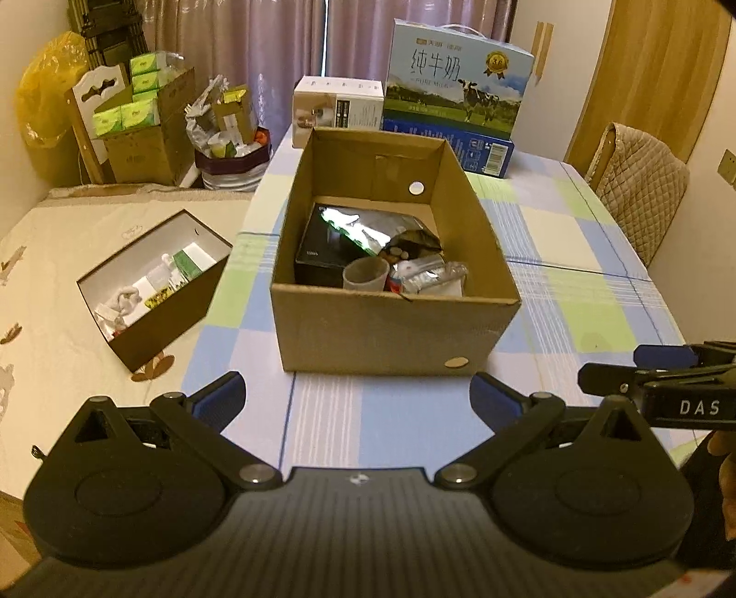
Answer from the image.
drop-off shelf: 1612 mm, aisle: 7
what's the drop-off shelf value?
1612 mm
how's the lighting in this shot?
indoor and a bit dim, but clear enough
Say the depth of the milk carton @ [456, 88]. [millimeters] Leave out the unit.
552
Where along the depth axis is the checked tablecloth @ [574, 294], counting from the camera (millimeters)? Leave out the unit.
472
does point [393, 144] exceed 300 mm in distance from the camera
Write 1 for yes and 0 for no.
1
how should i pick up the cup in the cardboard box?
grip it gently by the sides so you don't crush it or snag the things packed next to it.
Which is further off, the spot @ [369, 225] or point [604, 173]?
point [604, 173]
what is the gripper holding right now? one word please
nothing
